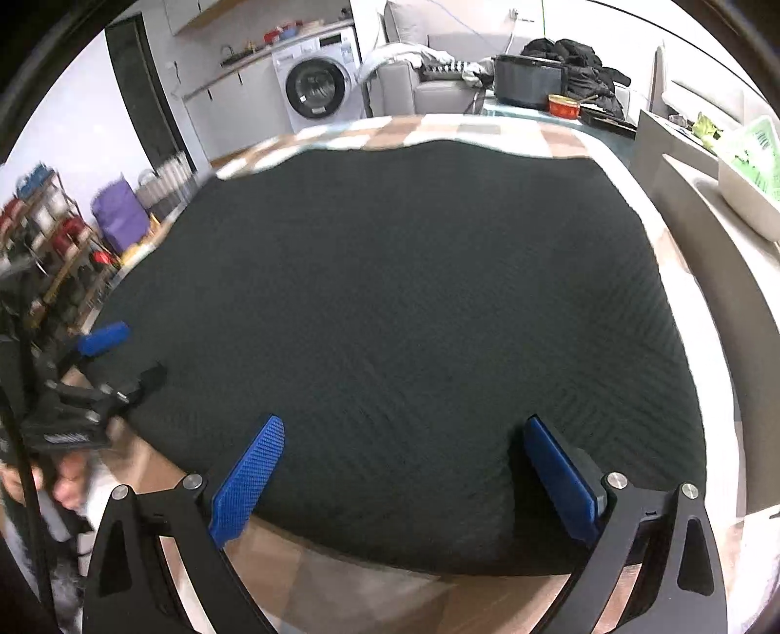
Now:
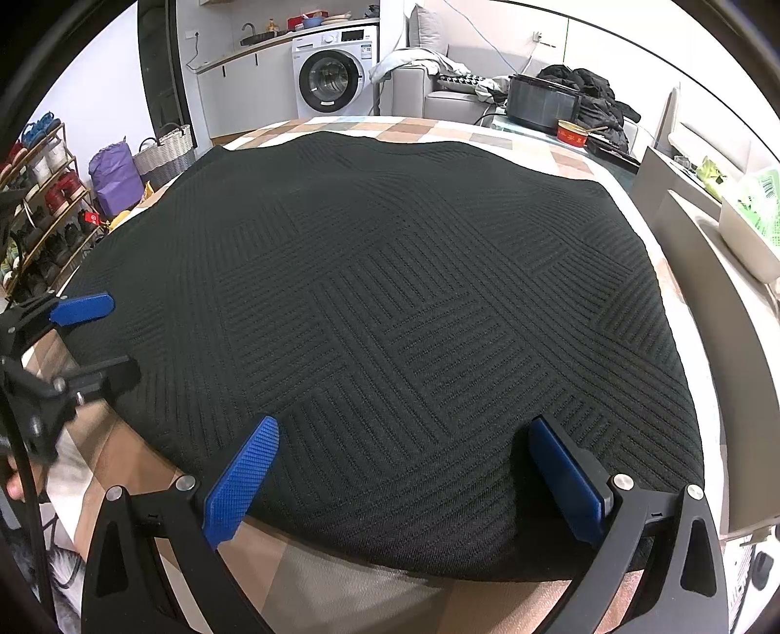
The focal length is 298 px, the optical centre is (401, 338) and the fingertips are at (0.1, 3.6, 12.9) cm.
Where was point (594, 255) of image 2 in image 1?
[586, 237]
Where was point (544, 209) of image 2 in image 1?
[535, 196]
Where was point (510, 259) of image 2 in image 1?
[500, 252]
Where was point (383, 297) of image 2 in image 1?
[380, 309]
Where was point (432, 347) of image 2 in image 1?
[425, 351]
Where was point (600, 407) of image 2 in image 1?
[594, 400]
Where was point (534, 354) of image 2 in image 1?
[524, 349]
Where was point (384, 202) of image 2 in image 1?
[376, 211]
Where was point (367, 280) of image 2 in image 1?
[364, 294]
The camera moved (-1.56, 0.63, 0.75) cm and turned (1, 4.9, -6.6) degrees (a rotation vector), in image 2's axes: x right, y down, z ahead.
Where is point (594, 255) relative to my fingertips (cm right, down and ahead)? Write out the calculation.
In image 1: (586, 237)
Lens distortion: noticeable, but triangulation still works here
Without the rotation = (586, 237) rotated by (-1, -4.9, 6.6) degrees = (561, 267)
Shift in x = 561 - 594 = -33 px
Pixels from centre = 561 - 401 = 160 px
Depth = (focal length * move right - pixels from centre * move ahead) / shift = (298 * (-1.56) - 160 * 0.75) / (-33) = (-464.88 - 120) / (-33) = -584.88 / (-33) = 17.7 cm
Right of the camera: about 14.0 cm
Down from the camera: about -6.0 cm
Offset = (right, down, depth) - fingertips = (14.0, -6.0, 17.7) - (0.1, 3.6, 12.9) = (13.9, -9.6, 4.8) cm
Between the fingers? no
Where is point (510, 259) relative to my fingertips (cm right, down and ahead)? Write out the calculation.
In image 1: (500, 252)
Lens distortion: small
Without the rotation = (500, 252) rotated by (-1, -4.9, 6.6) degrees = (481, 270)
Shift in x = 481 - 510 = -29 px
Pixels from centre = 481 - 401 = 80 px
Depth = (focal length * move right - pixels from centre * move ahead) / shift = (298 * (-1.56) - 80 * 0.75) / (-29) = (-464.88 - 60) / (-29) = -524.88 / (-29) = 18.1 cm
Right of the camera: about 7.1 cm
Down from the camera: about -5.2 cm
Offset = (right, down, depth) - fingertips = (7.1, -5.2, 18.1) - (0.1, 3.6, 12.9) = (7.0, -8.8, 5.2) cm
Between the fingers? no
